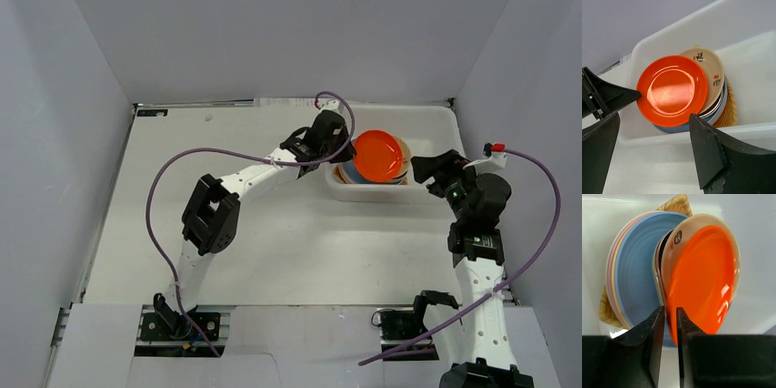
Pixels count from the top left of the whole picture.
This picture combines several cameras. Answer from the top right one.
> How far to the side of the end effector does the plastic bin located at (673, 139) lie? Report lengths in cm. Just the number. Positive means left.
-2.7
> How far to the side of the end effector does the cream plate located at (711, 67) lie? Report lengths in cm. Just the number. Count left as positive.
-10.5
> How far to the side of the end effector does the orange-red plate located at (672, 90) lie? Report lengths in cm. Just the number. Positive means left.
-2.9
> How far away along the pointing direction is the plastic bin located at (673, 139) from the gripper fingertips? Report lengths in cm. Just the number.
3.8
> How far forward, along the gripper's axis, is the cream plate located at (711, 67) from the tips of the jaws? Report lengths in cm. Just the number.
16.3
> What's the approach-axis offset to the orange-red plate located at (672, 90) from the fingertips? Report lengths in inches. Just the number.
5.6
